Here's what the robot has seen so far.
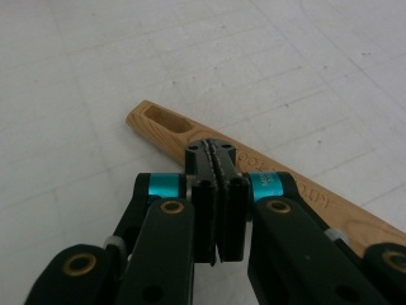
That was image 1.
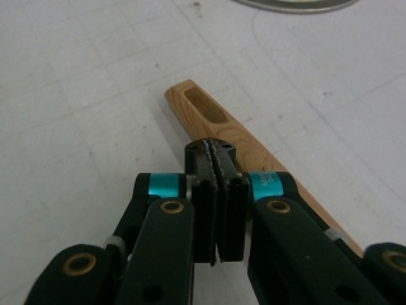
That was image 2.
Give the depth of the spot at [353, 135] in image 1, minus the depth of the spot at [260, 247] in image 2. 7.6 cm
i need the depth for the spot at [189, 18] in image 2 15.6 cm
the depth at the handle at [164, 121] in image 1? 12.3 cm
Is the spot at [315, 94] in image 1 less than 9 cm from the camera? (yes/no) No
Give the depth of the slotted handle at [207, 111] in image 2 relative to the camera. 10.6 cm
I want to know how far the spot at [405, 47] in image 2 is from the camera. 16.9 cm
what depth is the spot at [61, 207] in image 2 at 10.1 cm
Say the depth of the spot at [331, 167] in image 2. 12.6 cm
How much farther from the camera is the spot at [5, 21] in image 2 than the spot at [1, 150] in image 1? 2.0 cm
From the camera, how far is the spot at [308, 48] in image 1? 17.2 cm
